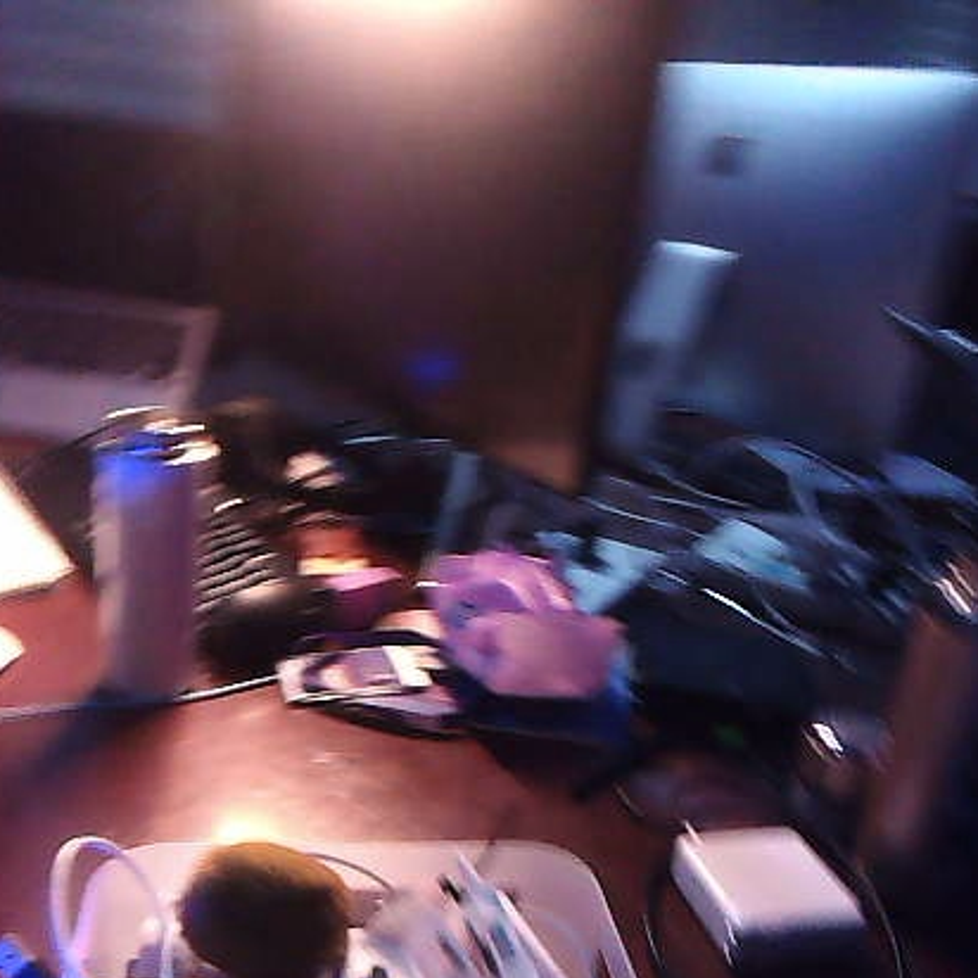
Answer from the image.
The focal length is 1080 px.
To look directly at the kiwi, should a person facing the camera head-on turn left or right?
Right.
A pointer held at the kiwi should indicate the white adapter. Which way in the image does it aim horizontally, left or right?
Right.
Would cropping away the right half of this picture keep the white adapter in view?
No.
